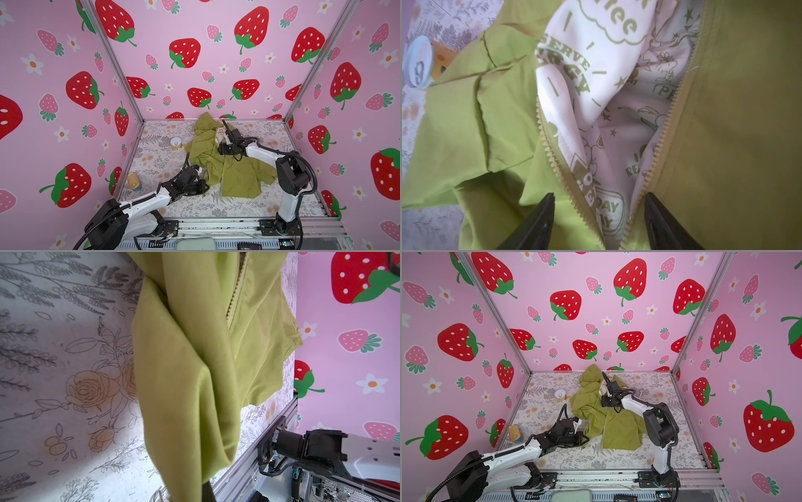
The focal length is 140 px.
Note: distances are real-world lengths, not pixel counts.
From point (x=335, y=271) to point (x=308, y=338) it is 20.2 cm.
The camera sees point (x=75, y=479) at a depth of 10.5 cm.
Looking through the camera, point (x=262, y=288) is about 15.9 cm away.
The Euclidean distance from point (x=349, y=268) to point (x=75, y=479) measures 78.9 cm.
The camera is separated from point (x=349, y=268) by 44.7 cm.
Between point (x=335, y=271) and point (x=95, y=422), the one that comes first in depth is point (x=95, y=422).
